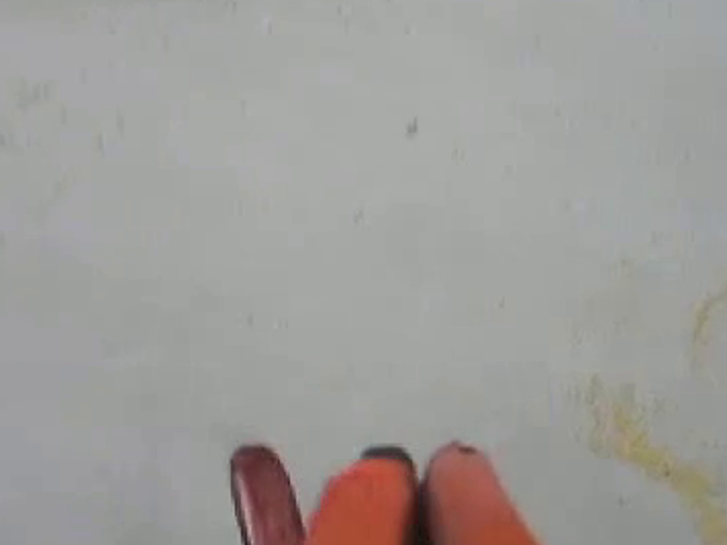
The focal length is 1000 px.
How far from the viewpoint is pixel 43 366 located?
1.001 feet

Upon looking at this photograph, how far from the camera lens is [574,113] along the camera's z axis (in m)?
0.406

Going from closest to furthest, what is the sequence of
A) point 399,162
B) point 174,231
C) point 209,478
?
point 209,478
point 174,231
point 399,162

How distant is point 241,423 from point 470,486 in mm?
217

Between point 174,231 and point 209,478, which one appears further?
point 174,231

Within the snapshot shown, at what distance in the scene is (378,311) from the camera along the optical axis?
343 mm

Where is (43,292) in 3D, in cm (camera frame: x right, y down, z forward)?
(-9.7, 0.6, 31.4)

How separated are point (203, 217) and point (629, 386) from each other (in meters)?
0.162

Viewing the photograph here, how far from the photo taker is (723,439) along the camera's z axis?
1.181ft

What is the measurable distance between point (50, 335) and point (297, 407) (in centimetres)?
7.8

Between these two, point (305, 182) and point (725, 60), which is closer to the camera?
point (305, 182)

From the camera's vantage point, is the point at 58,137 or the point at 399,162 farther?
the point at 399,162

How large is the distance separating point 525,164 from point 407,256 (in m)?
0.068

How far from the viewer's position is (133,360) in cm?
31.3

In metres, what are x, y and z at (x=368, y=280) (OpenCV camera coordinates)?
(0.002, 0.003, 0.347)

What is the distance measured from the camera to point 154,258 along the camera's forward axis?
32.9cm

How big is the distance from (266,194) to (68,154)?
0.066 m

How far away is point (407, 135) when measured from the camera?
0.378 meters

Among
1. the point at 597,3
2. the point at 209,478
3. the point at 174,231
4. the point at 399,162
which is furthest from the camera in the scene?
the point at 597,3

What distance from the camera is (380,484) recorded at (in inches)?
4.11

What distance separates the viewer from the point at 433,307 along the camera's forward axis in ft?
1.148

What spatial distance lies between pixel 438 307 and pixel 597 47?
151mm

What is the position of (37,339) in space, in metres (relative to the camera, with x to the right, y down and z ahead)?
(-0.097, 0.020, 0.308)
